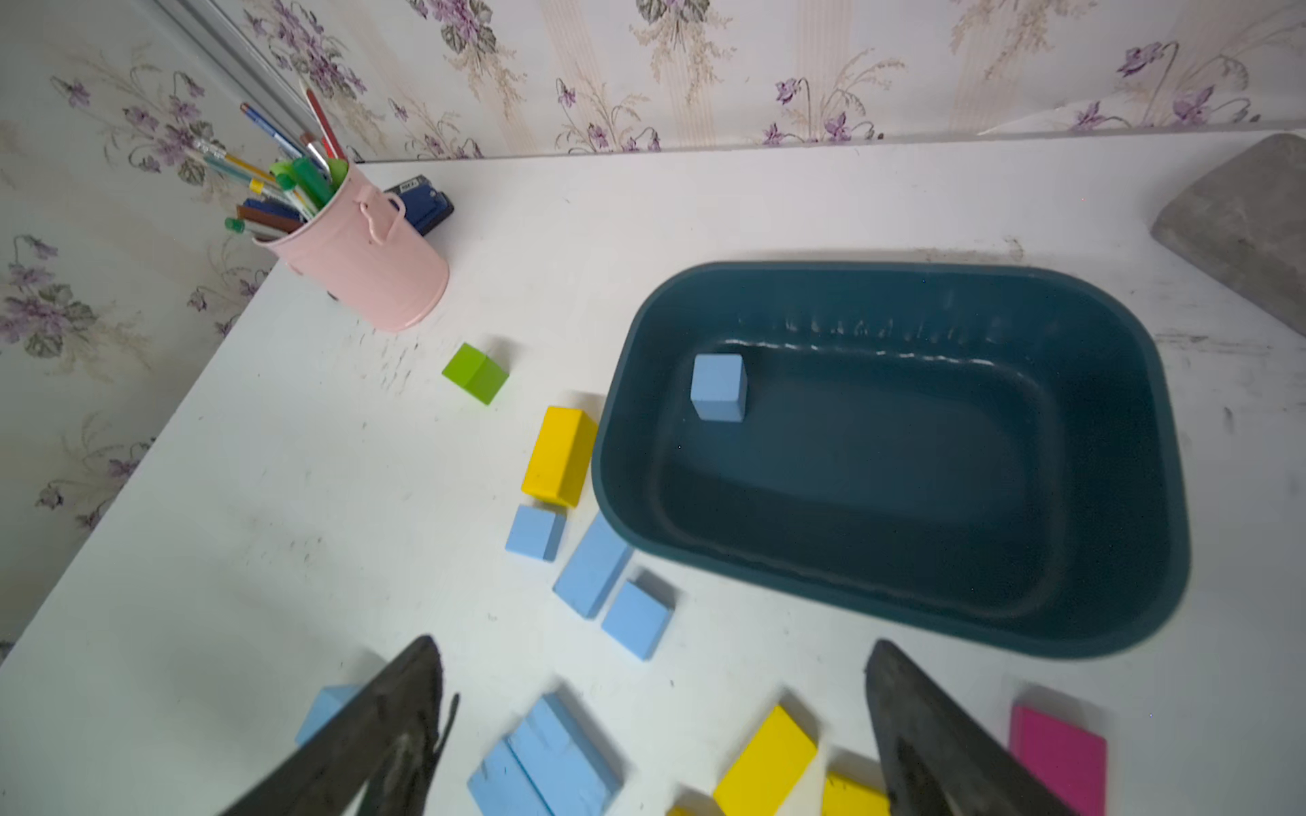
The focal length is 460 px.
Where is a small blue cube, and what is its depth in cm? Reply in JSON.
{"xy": [534, 532], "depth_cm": 30.0}
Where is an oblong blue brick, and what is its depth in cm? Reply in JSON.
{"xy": [592, 565], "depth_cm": 28.0}
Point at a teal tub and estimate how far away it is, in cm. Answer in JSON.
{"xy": [1102, 494], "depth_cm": 20.8}
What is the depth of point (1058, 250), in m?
0.295
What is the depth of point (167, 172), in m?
0.506
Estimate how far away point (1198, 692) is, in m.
0.196
